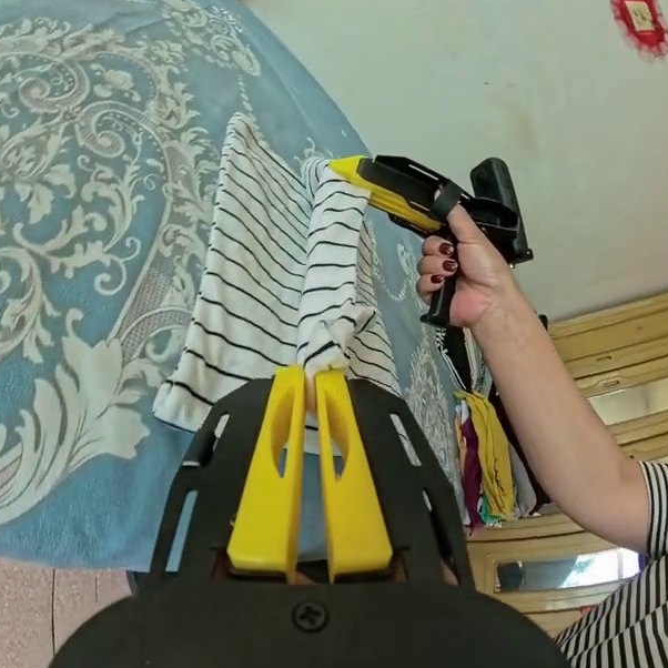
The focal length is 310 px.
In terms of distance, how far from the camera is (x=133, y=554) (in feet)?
0.48

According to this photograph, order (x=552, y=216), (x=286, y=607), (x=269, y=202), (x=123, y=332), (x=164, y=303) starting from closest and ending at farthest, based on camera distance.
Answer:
(x=286, y=607)
(x=123, y=332)
(x=164, y=303)
(x=269, y=202)
(x=552, y=216)

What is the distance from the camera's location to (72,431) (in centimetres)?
14.0

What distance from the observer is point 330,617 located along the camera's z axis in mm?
40

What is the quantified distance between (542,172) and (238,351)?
1.49m

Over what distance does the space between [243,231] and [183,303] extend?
12.3 centimetres

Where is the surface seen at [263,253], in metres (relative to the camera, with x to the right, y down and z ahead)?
(-0.081, -0.096, 0.359)

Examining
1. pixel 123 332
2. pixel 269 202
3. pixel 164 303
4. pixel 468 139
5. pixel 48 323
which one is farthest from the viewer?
pixel 468 139

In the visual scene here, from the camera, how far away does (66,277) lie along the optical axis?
0.17 m

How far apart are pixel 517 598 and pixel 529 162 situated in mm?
2428

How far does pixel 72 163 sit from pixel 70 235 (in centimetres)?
7.6

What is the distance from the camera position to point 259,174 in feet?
1.30

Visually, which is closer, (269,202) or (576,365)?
(269,202)

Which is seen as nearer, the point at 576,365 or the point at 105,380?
the point at 105,380

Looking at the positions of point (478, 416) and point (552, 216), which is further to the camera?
point (552, 216)

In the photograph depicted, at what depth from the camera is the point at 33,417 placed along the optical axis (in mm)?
121

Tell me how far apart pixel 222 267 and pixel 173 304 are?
64 mm

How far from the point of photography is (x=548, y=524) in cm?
141.2

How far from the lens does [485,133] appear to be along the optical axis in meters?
1.01

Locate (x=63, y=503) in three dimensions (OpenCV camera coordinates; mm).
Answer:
(-156, 92, 117)

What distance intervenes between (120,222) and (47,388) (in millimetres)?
152

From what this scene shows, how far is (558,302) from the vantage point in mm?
1805

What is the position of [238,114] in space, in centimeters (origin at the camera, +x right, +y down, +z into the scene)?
(-13.8, -34.4, 40.8)
